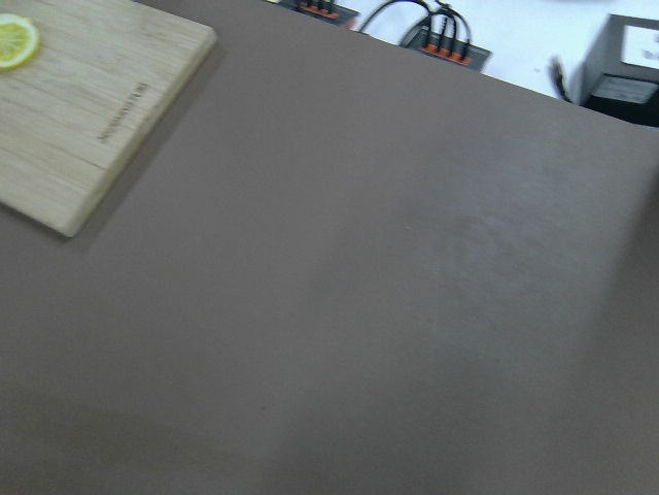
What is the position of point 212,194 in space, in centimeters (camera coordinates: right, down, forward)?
(-10.4, -4.5, 41.8)

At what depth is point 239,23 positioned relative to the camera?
486 millimetres

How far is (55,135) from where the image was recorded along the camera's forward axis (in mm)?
437

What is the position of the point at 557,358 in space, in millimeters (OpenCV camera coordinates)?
(164, 81, 345)

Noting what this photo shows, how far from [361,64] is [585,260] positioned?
264 millimetres

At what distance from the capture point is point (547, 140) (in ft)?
1.342

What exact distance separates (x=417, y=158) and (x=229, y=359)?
0.752 feet

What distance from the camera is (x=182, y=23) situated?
1.556ft

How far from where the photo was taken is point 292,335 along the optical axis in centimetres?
36.7

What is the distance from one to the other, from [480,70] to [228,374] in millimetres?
434

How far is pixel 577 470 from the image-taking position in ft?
1.043

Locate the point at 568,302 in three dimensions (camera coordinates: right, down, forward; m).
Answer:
(0.179, 0.043, 0.358)

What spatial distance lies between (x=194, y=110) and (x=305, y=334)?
0.793 ft

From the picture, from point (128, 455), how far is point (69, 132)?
0.287 m

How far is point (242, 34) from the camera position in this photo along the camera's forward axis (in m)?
0.482

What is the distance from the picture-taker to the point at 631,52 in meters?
0.477

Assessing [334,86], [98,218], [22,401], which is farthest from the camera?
[334,86]

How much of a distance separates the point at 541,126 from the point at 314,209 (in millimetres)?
211

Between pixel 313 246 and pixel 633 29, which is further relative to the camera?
pixel 633 29

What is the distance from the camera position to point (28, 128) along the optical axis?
443mm

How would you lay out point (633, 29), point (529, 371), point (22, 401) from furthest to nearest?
point (633, 29), point (22, 401), point (529, 371)

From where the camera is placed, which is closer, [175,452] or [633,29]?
[175,452]
